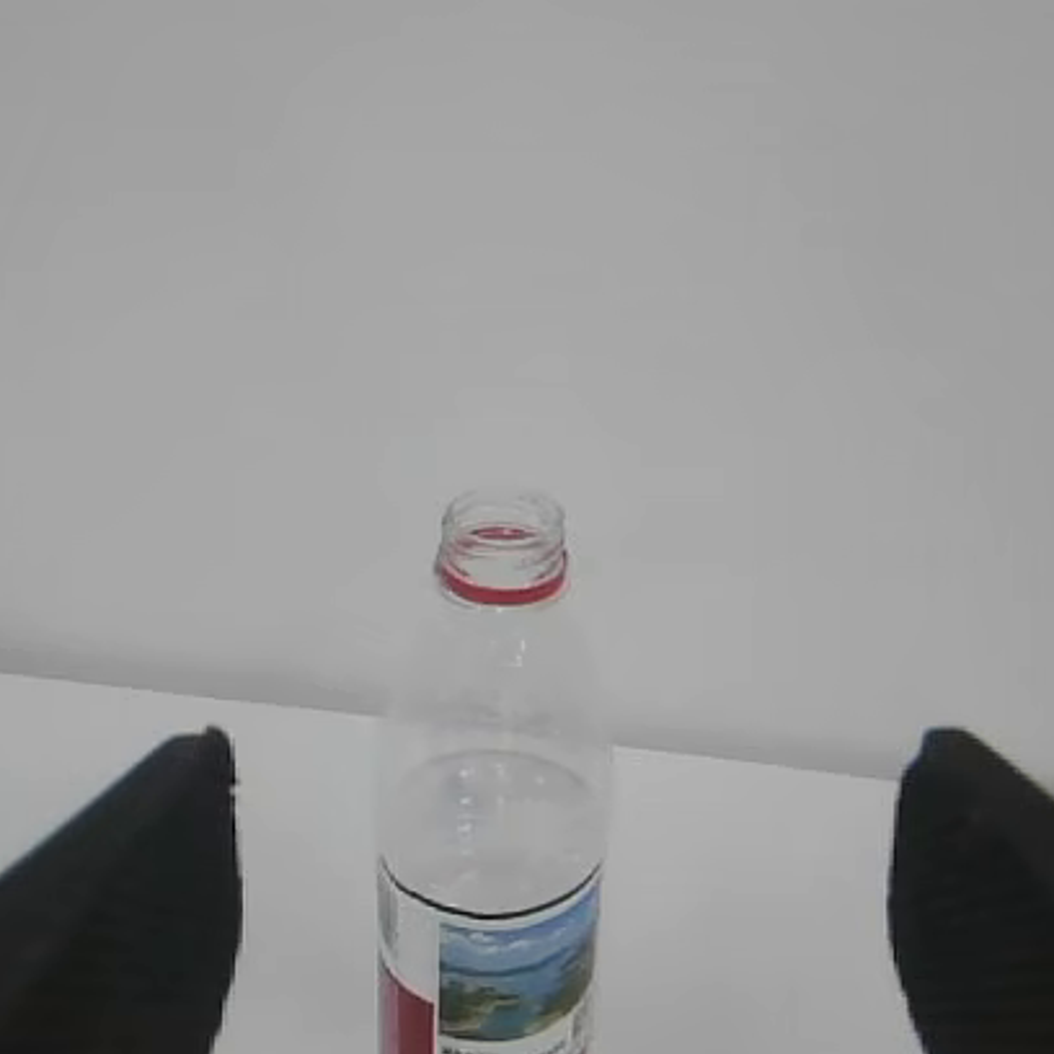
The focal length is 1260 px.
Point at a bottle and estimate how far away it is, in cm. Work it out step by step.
Location: (494, 773)
Edges: (377, 832), (604, 842)
Span in pixels = sqrt((604 - 377)**2 + (842 - 832)**2) = 227 px
True span ~ 6.0 cm
Depth = focal length * true span / span in pixels = 1260 * 6.0 / 227 = 33.3 cm
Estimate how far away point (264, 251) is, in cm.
50.5
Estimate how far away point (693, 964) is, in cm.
46.7
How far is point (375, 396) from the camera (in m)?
0.529
